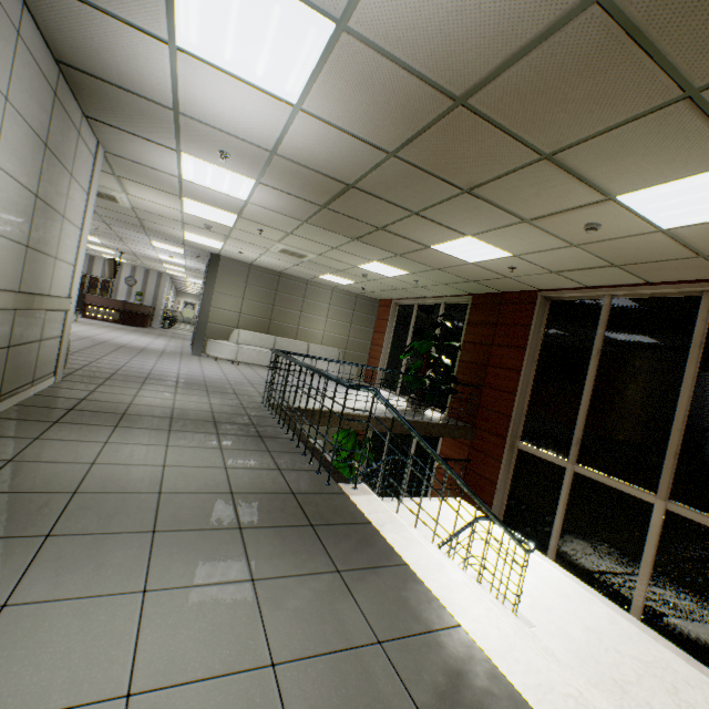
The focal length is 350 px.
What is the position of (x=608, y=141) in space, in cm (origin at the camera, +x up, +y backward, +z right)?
(167, -278, 199)

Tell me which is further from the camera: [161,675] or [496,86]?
[496,86]

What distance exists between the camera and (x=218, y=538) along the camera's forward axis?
2.16 m

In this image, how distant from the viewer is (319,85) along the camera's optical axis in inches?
111

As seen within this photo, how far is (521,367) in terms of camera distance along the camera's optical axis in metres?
7.64

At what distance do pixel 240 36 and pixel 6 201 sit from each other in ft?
7.52

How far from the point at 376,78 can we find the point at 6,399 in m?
4.49

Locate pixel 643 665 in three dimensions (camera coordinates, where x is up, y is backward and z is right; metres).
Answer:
(-3.75, -4.28, 3.49)

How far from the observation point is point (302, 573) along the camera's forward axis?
2008 millimetres

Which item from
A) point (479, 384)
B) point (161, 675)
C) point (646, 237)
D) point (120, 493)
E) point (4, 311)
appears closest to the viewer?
point (161, 675)

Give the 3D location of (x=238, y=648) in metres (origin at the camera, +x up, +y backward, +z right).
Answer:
(-1.21, -1.46, -0.48)

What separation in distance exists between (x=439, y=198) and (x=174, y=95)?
9.73ft

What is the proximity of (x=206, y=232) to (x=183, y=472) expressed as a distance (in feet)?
23.5

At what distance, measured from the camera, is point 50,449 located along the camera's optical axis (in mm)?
2881

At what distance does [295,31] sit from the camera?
236 centimetres

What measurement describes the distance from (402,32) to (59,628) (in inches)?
138

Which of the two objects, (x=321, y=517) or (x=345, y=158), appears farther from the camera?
(x=345, y=158)

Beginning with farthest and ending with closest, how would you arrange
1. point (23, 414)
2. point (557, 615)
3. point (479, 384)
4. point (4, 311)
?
point (479, 384)
point (557, 615)
point (23, 414)
point (4, 311)

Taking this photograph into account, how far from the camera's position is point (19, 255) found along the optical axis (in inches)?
128

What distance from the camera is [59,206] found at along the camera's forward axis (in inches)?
154

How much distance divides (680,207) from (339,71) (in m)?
3.47

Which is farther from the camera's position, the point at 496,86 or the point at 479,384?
the point at 479,384

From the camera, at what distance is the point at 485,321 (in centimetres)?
877
